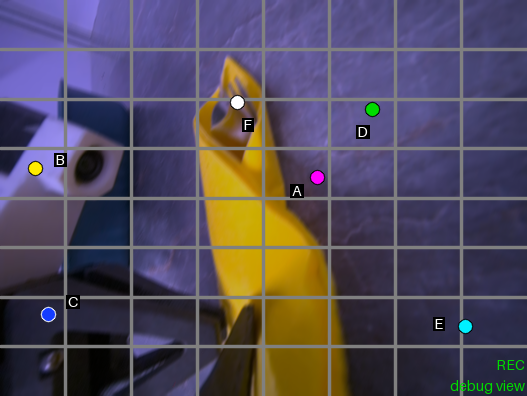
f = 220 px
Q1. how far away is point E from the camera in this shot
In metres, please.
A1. Roughly 0.057 meters.

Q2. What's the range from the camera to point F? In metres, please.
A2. Roughly 0.115 meters.

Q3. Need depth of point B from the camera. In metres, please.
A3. Roughly 0.102 meters.

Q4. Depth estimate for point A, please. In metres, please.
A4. Roughly 0.087 meters.

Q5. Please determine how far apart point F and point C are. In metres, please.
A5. Roughly 0.115 meters.

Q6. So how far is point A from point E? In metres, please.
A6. Roughly 0.058 meters.

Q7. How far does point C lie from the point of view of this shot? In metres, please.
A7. Roughly 0.090 meters.

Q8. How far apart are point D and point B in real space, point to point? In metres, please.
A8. Roughly 0.142 meters.

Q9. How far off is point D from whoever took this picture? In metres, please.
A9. Roughly 0.071 meters.

